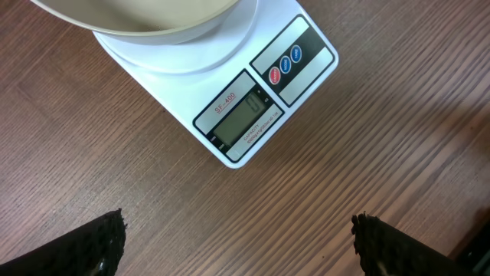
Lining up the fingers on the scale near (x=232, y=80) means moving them 0.01m left and 0.02m up.
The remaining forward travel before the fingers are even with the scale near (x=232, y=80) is 0.15m.
